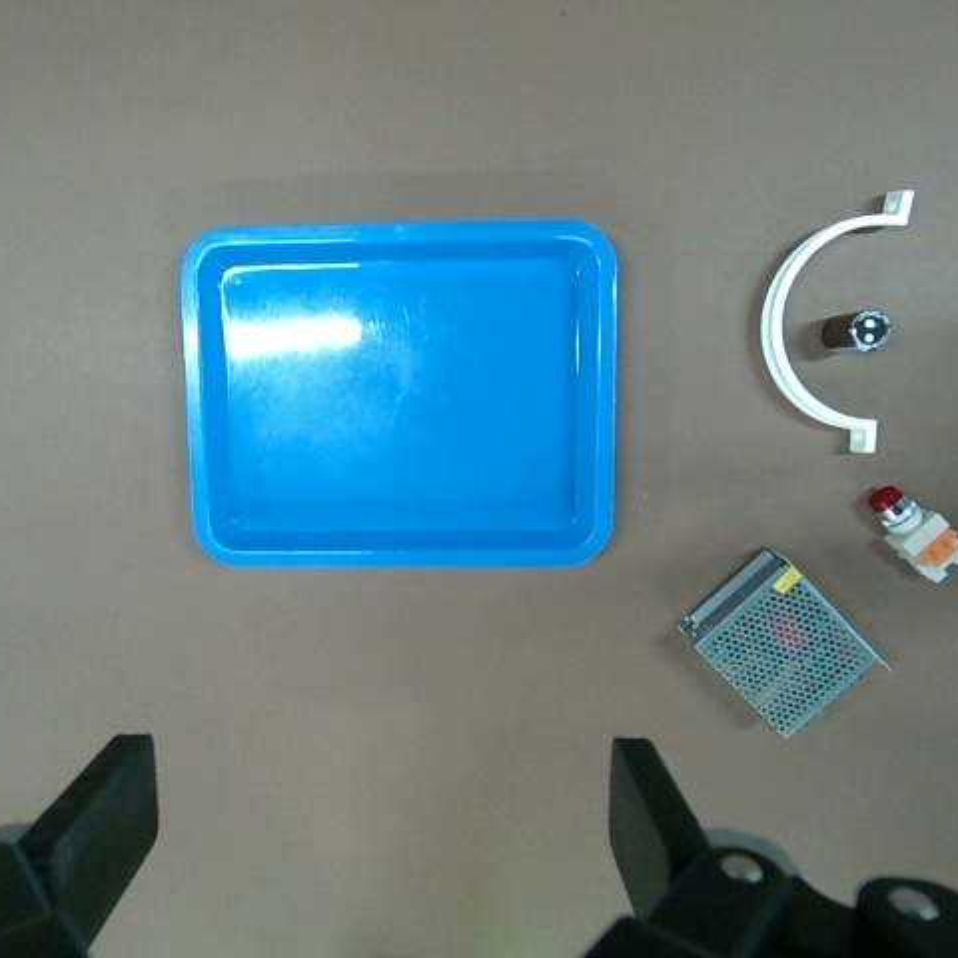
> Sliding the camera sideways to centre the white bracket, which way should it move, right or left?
right
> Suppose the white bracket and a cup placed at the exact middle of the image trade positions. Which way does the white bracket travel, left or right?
left
